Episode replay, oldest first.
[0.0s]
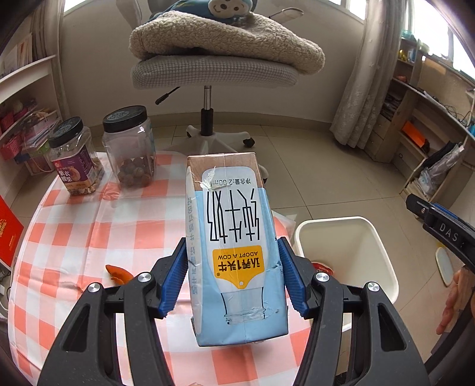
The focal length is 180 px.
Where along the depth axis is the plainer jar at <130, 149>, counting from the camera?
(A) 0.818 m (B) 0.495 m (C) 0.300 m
(C) 0.300 m
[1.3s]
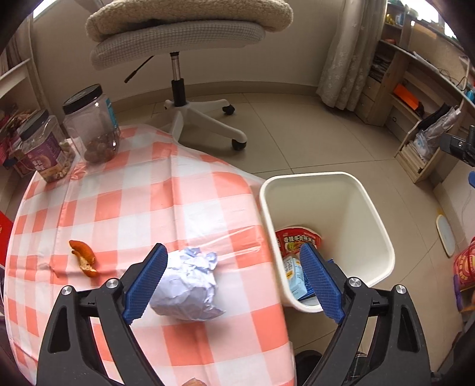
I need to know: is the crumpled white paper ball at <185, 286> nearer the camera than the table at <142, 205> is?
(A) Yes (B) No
(A) Yes
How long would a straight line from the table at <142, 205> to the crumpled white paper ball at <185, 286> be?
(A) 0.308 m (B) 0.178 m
(B) 0.178 m
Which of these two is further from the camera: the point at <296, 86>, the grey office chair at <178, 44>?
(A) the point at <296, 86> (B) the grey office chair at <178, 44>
(A) the point at <296, 86>
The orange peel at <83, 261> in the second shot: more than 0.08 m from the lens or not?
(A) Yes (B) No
(A) Yes
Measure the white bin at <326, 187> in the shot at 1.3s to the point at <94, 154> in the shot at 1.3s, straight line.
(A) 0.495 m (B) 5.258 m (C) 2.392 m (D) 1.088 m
(A) 0.495 m
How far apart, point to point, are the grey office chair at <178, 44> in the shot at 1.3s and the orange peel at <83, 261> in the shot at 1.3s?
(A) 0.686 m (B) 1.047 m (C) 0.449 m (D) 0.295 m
(C) 0.449 m
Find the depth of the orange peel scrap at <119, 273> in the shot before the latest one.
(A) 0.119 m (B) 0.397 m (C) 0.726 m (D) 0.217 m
(D) 0.217 m
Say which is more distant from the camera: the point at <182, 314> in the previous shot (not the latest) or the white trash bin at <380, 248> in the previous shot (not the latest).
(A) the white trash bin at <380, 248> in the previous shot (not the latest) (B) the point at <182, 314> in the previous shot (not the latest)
(A) the white trash bin at <380, 248> in the previous shot (not the latest)
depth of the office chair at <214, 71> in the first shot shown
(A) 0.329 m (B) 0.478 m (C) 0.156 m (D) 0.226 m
(A) 0.329 m
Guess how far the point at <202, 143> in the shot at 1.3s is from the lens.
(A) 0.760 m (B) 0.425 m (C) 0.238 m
(A) 0.760 m
